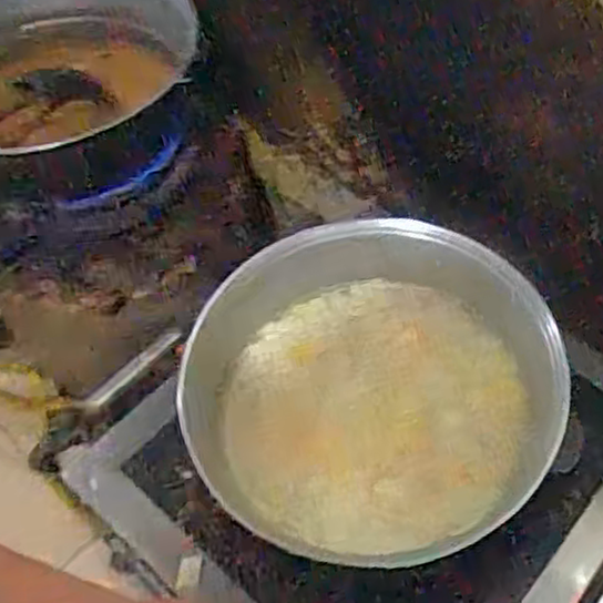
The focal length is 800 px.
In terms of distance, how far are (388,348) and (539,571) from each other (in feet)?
1.097

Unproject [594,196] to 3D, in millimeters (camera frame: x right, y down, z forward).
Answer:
(347, -124, 900)

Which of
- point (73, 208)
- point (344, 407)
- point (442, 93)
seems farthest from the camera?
point (73, 208)

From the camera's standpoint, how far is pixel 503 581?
951 millimetres

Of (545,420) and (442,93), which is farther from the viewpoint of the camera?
(545,420)

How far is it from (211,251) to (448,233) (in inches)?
15.44

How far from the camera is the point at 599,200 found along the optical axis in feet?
2.947

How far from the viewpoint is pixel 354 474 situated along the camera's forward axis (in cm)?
101.1

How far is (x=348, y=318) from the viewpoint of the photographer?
1.066 meters

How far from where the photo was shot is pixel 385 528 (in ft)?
3.134

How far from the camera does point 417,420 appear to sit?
102.2cm

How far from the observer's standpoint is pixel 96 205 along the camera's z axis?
119.2 centimetres

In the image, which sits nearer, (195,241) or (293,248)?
(293,248)

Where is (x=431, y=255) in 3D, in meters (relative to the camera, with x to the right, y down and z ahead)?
(0.169, -0.060, 1.017)

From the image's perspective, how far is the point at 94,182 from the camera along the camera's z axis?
45.87 inches

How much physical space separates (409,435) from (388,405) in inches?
1.86

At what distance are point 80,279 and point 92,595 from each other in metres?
0.713

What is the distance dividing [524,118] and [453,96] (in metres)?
0.084

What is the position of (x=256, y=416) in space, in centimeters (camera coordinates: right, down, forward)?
(-5.3, 14.6, 107.0)

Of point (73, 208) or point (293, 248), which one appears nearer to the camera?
point (293, 248)

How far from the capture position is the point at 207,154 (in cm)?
109.3

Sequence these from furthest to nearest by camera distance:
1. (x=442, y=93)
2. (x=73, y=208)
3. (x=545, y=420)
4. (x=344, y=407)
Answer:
(x=73, y=208)
(x=344, y=407)
(x=545, y=420)
(x=442, y=93)

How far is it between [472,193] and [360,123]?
0.162 m
